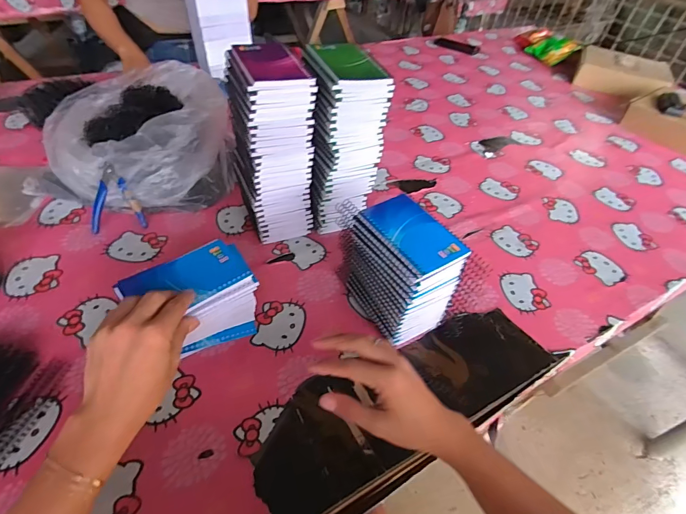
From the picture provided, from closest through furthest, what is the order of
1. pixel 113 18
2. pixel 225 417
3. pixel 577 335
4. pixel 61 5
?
pixel 225 417, pixel 577 335, pixel 113 18, pixel 61 5

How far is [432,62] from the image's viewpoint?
1395mm

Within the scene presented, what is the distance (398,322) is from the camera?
1.715ft

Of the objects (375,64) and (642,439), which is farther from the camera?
(642,439)

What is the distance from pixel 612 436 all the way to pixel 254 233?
1.541 m

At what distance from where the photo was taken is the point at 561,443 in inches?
55.10

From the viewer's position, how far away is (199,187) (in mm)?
725

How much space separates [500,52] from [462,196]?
1047 millimetres

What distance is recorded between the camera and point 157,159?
0.670 meters

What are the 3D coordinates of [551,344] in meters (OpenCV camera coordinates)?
(0.318, 0.133, 0.600)

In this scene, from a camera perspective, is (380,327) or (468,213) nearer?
(380,327)

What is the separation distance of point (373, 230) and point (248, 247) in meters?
0.268

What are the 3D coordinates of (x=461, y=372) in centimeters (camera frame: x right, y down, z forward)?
(16.5, 16.1, 54.8)

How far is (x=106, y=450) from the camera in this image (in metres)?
0.323

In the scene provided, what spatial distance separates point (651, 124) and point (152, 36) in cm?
149.9

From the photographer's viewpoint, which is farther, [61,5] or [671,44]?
[61,5]

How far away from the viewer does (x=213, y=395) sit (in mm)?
497

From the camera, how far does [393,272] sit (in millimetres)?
494

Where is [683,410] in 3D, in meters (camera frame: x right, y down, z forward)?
(1.450, 0.655, 1.675)

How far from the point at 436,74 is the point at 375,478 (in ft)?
4.122

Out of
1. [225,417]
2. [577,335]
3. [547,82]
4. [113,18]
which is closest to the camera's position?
[225,417]

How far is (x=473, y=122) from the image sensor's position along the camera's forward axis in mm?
1106

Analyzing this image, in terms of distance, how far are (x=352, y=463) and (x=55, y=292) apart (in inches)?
19.57
